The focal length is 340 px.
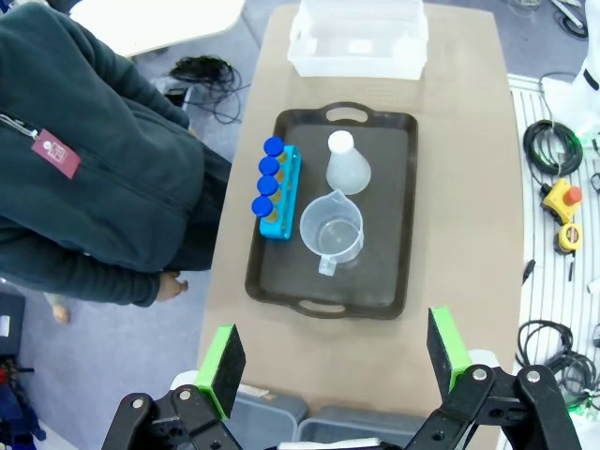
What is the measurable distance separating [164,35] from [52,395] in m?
2.386

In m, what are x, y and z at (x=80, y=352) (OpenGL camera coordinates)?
(-1.418, -0.775, -1.743)

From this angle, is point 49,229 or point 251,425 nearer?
point 49,229

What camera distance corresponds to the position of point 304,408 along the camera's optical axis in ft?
1.727

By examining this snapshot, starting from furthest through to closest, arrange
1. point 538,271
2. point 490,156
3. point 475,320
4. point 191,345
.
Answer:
point 191,345 > point 538,271 > point 490,156 > point 475,320

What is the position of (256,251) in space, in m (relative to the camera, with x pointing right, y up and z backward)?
(-0.086, -0.040, -0.625)

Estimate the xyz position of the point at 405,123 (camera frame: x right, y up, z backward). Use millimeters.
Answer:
(203, 212, -632)

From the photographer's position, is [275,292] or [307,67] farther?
[307,67]

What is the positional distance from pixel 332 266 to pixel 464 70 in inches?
20.80

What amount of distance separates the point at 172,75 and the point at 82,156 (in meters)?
1.799

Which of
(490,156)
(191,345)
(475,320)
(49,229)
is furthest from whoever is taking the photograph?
(191,345)

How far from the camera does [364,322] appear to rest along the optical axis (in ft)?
1.898

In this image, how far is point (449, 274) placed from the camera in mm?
564

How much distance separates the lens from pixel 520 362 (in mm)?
591

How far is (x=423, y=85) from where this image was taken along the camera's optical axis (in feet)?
2.158

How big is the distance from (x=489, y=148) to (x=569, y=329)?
0.454 metres

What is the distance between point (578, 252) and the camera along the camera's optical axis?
2.036 ft

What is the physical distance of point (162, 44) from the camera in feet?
2.914

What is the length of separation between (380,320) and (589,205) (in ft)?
2.050

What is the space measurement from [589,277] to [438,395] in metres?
0.487

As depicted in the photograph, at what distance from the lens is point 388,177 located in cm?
62.5

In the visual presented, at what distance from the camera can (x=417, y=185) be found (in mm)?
614

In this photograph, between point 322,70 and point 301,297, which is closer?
point 301,297
